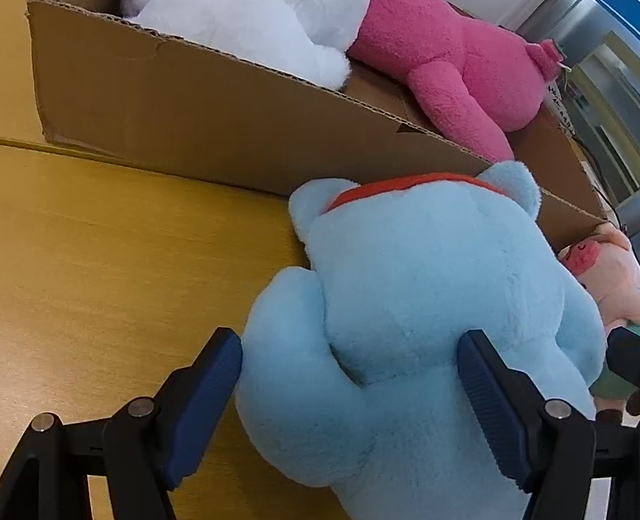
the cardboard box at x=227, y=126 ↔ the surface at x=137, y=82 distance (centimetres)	5
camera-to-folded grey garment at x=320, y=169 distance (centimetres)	No folded grey garment visible
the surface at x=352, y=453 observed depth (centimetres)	11
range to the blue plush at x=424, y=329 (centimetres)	12
